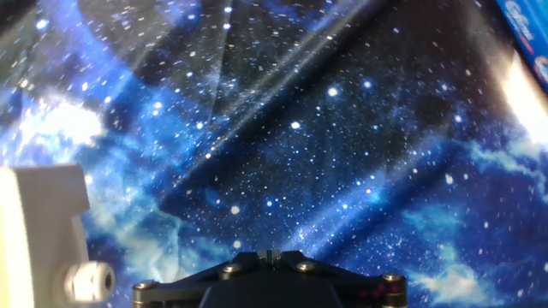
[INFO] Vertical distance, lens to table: 42.8 centimeters
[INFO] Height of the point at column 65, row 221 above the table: 14.2 centimeters
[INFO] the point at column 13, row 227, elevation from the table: 18.7 centimeters
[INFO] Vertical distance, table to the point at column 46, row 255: 17.1 centimeters
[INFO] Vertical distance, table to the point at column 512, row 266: 0.0 centimeters
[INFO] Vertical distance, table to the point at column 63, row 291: 16.7 centimeters
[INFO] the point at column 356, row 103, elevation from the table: 0.0 centimeters
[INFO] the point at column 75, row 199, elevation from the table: 12.0 centimeters
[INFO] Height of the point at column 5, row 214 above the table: 18.7 centimeters
